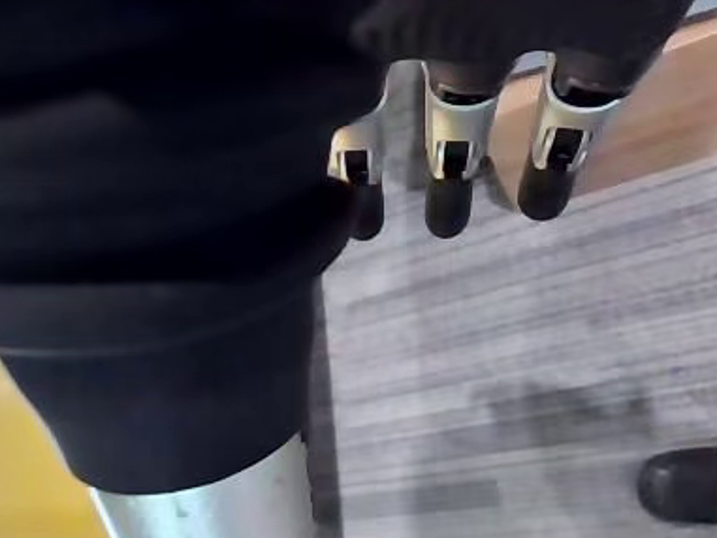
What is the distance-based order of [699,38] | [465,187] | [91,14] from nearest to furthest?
[91,14]
[465,187]
[699,38]

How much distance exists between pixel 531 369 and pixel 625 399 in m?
0.100

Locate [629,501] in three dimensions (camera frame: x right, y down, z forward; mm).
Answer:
(271, 231, 541)

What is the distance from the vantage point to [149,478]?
0.064 metres

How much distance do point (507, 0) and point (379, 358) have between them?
65.5cm

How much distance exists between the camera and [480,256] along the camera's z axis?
27.61 inches

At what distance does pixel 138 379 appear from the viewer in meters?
0.060

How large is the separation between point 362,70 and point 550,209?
130mm

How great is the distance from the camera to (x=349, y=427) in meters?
0.695

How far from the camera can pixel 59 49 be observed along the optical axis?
0.047m

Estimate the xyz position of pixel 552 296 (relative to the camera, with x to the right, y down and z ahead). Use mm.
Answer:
(219, 32, 647)

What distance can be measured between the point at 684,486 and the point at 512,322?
24.0 centimetres

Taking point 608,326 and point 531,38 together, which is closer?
point 531,38

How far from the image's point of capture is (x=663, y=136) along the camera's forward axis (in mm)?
554

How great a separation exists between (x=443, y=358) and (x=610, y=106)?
561 millimetres

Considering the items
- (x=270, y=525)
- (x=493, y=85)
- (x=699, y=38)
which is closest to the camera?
(x=270, y=525)

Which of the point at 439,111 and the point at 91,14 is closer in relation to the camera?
the point at 91,14

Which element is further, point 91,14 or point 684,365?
point 684,365

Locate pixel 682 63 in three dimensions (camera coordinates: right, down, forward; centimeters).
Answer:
(24.7, -15.5, 46.5)

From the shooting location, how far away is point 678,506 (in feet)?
1.638

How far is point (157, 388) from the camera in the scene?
0.198 feet

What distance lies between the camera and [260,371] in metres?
0.065

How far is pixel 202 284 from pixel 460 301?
2.139ft
